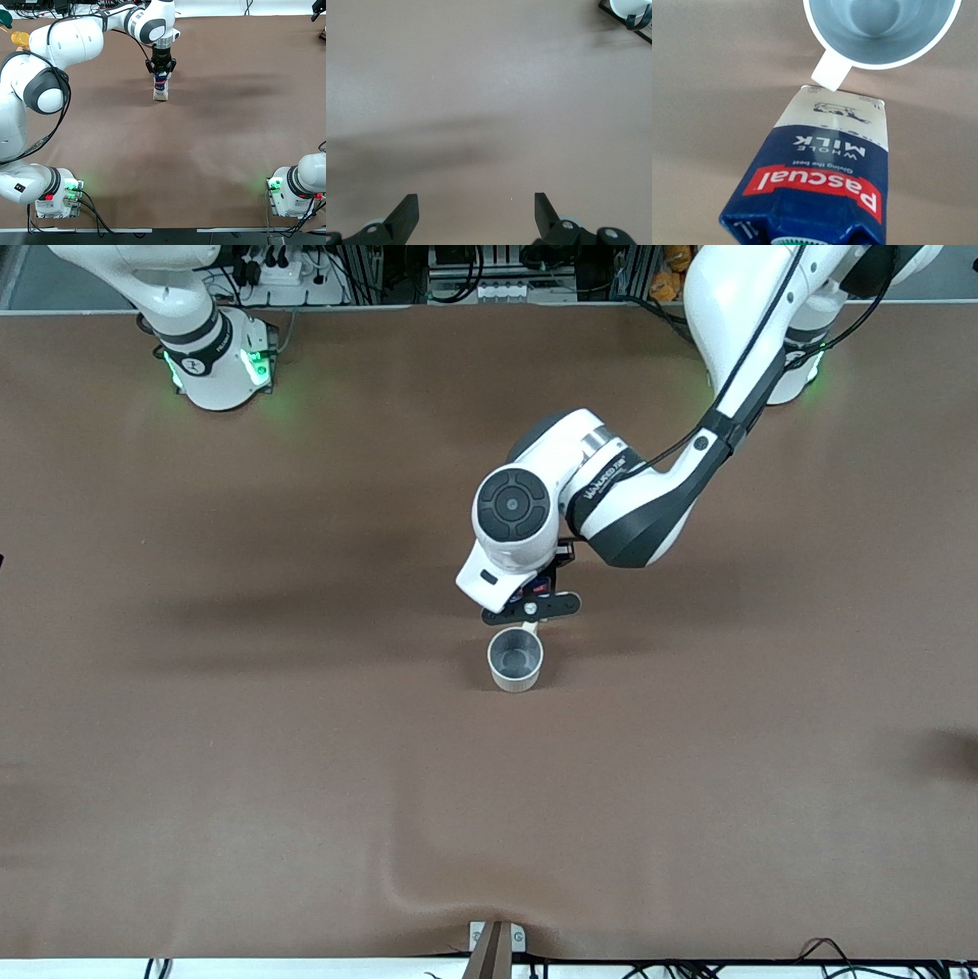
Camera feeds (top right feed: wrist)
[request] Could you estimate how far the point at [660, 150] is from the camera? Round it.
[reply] roughly 0.33 metres
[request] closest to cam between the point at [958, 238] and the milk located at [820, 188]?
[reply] the milk located at [820, 188]
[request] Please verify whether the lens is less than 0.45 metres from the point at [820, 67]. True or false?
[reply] true
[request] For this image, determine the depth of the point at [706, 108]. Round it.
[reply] roughly 0.30 metres
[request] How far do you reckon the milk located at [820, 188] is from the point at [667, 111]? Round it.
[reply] roughly 0.24 metres
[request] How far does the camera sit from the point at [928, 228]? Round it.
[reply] roughly 0.31 metres
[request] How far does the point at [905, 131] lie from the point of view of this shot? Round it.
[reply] roughly 0.28 metres
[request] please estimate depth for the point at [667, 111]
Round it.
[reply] roughly 0.31 metres
